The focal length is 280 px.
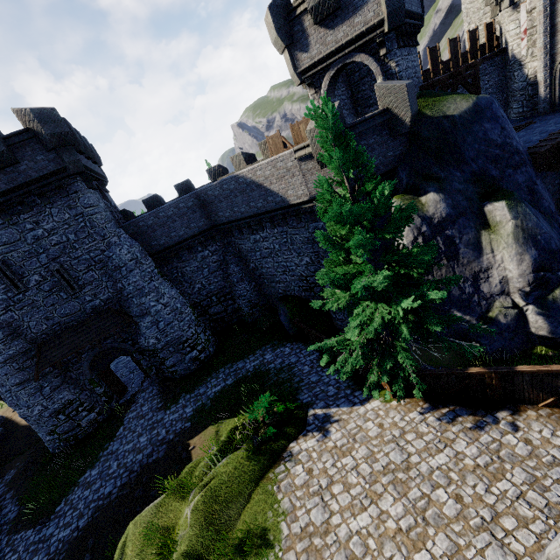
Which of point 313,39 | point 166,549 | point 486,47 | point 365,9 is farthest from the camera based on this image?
point 486,47

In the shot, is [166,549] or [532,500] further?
[166,549]

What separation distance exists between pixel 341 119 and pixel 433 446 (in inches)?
494

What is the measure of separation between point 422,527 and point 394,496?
0.85 meters

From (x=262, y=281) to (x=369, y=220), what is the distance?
12218mm

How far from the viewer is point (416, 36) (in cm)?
1570

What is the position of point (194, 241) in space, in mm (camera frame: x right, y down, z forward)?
(-6298, -2875, 20672)

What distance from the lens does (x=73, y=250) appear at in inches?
651

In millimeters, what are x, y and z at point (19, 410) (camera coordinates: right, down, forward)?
(-15514, 7796, 16688)

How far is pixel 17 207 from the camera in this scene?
15055 mm

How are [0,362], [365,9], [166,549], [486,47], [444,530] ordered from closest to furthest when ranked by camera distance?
[444,530] < [166,549] < [365,9] < [0,362] < [486,47]

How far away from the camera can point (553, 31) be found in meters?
17.7

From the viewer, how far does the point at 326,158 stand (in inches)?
328

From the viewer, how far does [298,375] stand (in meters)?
14.5

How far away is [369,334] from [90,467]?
57.2 feet

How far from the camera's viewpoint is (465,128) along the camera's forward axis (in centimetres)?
1301

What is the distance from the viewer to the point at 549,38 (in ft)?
58.3

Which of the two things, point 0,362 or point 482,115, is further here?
point 0,362

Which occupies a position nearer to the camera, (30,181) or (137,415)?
(30,181)

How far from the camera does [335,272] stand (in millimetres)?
9859

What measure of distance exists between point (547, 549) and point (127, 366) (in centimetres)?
2663

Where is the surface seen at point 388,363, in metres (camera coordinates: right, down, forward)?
(3.60, 2.76, 9.25)

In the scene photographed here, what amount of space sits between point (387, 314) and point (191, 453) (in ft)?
38.6
